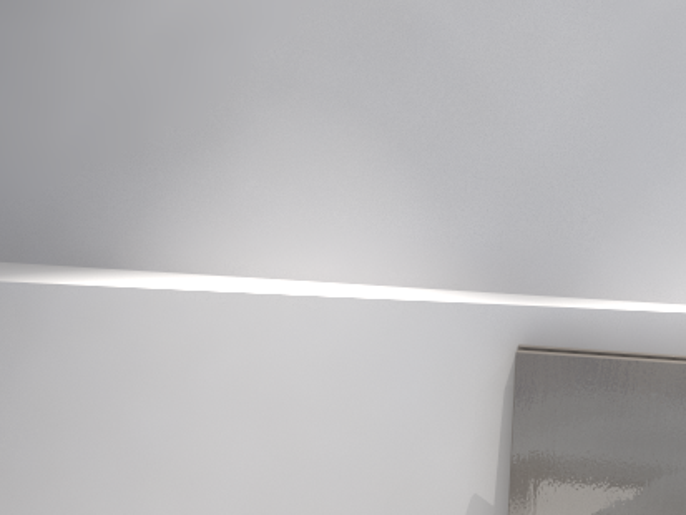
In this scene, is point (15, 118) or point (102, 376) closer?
point (102, 376)

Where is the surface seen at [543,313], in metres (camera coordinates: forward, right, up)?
(2.89, 0.39, -0.11)

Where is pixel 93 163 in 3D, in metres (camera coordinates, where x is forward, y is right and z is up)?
(3.16, -0.53, 0.20)

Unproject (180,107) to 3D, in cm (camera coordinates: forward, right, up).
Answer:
(311, -34, 32)

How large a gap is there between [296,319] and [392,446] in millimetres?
313

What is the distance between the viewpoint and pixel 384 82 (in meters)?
3.03

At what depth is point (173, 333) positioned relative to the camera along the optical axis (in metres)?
2.94

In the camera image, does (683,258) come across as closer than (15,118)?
Yes

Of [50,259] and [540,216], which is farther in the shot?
[50,259]

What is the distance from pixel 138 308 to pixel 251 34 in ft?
2.01

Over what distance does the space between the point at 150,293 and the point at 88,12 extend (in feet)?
2.09

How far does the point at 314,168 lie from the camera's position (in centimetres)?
307

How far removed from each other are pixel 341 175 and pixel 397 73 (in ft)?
0.79

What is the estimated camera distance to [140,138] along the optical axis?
123 inches

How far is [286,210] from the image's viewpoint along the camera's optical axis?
310 centimetres

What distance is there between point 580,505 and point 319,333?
1.96 feet

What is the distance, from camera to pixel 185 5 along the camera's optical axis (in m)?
3.08

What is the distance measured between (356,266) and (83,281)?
1.82ft

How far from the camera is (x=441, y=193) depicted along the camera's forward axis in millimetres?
3033

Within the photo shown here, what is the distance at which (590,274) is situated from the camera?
3.00 meters

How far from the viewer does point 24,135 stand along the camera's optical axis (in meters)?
3.18
